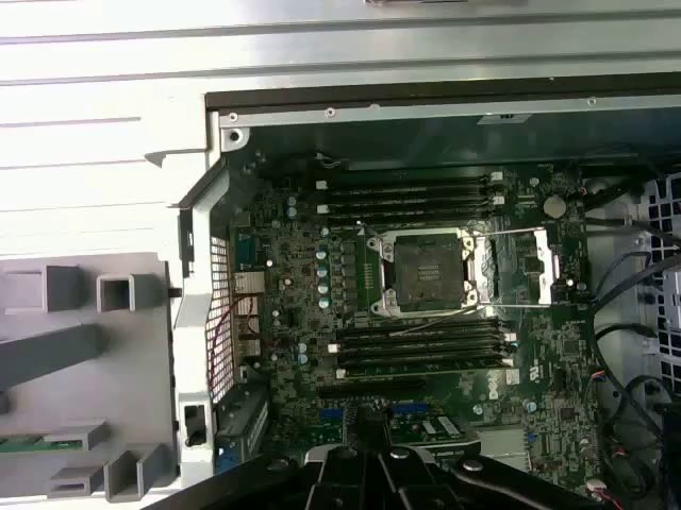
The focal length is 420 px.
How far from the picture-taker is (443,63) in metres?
0.38

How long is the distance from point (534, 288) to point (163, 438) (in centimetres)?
35.2

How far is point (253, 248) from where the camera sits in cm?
36.1

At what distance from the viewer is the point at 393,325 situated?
0.36 meters

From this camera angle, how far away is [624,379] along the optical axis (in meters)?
0.38

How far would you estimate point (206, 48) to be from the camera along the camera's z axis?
1.257 feet

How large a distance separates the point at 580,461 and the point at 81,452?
0.44 meters

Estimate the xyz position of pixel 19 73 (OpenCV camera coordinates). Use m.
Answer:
(-0.291, -0.171, 0.380)

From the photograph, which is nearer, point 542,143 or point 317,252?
point 542,143

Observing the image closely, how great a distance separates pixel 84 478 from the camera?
34.3cm

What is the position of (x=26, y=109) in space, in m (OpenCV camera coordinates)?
(-0.285, -0.138, 0.380)

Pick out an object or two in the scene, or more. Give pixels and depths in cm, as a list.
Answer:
- long green memory stick (28,441): 35.3 cm

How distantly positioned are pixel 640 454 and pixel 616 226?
19.9 cm

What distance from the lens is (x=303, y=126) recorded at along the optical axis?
0.732ft

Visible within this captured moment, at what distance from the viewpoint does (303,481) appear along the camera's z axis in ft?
0.33

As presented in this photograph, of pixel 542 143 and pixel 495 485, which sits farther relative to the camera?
pixel 542 143

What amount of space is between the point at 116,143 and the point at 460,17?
13.17 inches
